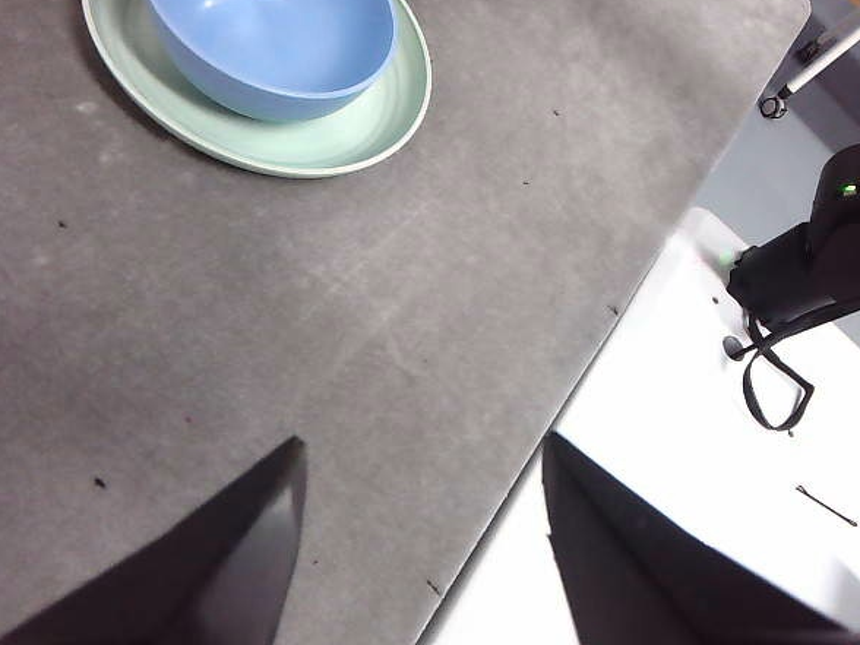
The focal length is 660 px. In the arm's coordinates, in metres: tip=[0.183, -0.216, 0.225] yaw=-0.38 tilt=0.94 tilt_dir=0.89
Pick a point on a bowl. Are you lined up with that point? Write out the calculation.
Bowl: at (269, 25)
Where the gripper would land if it went straight down: (253, 585)
Offset right in the picture ≈ -0.033 m, after correcting for the viewing angle (in raw pixels, the point is right of the landing spot)
Offset up in the picture ≈ 0.312 m
Picture right, in the arm's axes = (cos(yaw), sin(yaw)) = (cos(-0.38), sin(-0.38)) = (0.929, -0.371)
Picture up, in the arm's axes = (-sin(yaw), cos(yaw)) = (0.371, 0.929)
Move = offset right × picture right + offset up × picture up = -0.033 × (0.929, -0.371) + 0.312 × (0.371, 0.929) = (0.085, 0.302) m
Target = tip + move = (0.183, -0.216) + (0.085, 0.302) = (0.268, 0.086) m
Length of the move = √(0.085² + 0.302²) = 0.314 m
Lined up (within 0.02 m)? 0.314 ≥ 0.02, so no
